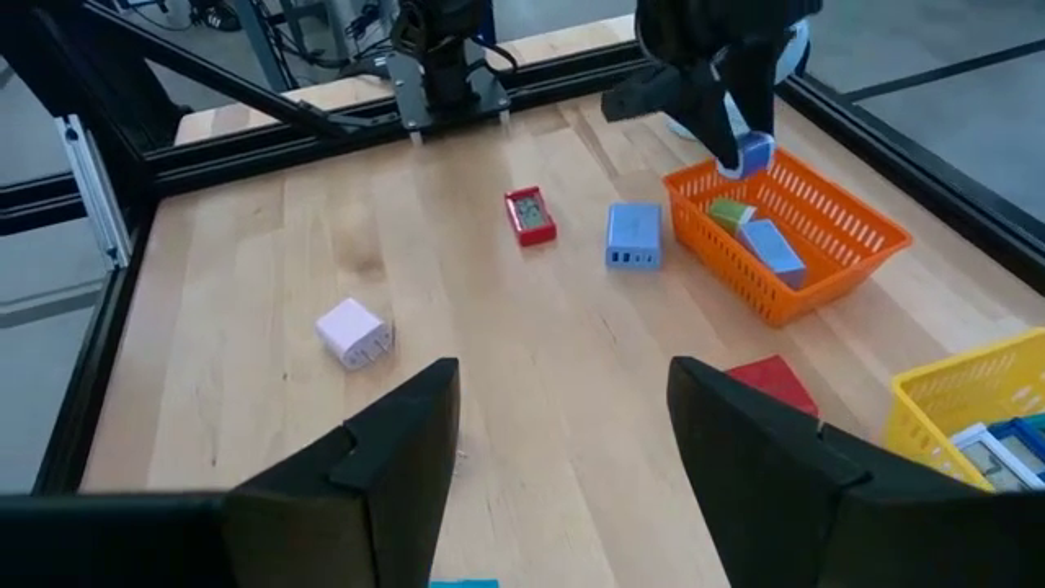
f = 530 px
[request] Considering the location of the red block @ 768,374, what displacement along the camera's left/right, up/down and forward/back would the blue block @ 632,222 need to reach it? Answer in cm.
[reply] 6.6 centimeters to the right / 11.3 centimeters down / 10.8 centimeters back
[request] To get the small red clock @ 531,221 over to the red block @ 768,374, would it have to go right or left in the image?
[reply] right
[request] Relative position in the image: is the blue block @ 632,222 right or left of the orange bin @ 843,237?
[reply] left
[request] In this gripper camera view, is the blue block @ 632,222 too wide to fit between fingers that open to 5.9 centimeters? Reply YES or NO.
[reply] NO
